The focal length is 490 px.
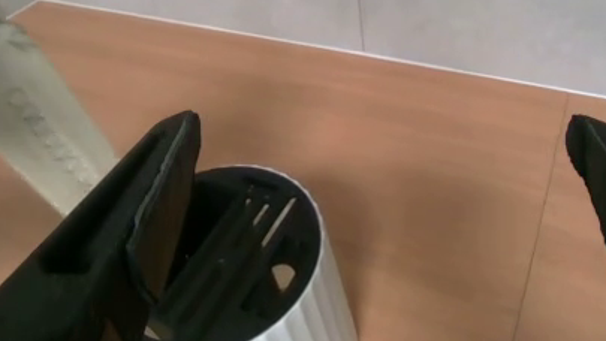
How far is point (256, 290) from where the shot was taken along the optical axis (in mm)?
320

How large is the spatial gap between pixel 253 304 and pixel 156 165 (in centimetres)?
22.2

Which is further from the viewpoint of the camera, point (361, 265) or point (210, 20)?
point (210, 20)

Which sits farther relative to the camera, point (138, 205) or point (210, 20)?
point (210, 20)

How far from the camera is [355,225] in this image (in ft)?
1.868

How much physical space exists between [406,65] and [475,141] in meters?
0.189

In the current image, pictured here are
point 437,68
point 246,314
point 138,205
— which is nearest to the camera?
point 138,205

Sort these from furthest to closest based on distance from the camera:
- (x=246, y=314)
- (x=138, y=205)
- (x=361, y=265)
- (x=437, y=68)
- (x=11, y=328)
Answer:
(x=437, y=68), (x=361, y=265), (x=246, y=314), (x=138, y=205), (x=11, y=328)

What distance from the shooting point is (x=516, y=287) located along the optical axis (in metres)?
0.481

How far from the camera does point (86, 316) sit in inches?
3.00

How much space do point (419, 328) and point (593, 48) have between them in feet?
1.336

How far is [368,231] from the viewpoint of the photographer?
1.836 feet

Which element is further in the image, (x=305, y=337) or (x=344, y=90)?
(x=344, y=90)

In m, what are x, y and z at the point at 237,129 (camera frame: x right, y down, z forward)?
(-0.094, -0.061, 0.725)

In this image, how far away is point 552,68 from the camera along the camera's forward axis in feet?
2.032

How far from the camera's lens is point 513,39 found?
2.026 feet

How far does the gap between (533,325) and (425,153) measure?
0.247 meters

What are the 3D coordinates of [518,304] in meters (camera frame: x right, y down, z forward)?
(0.211, 0.131, 0.469)

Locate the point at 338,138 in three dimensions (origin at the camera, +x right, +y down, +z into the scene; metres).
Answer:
(0.051, -0.045, 0.673)

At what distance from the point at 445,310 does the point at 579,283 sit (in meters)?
0.138

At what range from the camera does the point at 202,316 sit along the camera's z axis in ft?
0.987

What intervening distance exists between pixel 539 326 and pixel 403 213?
7.32 inches

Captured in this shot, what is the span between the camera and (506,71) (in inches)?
25.82
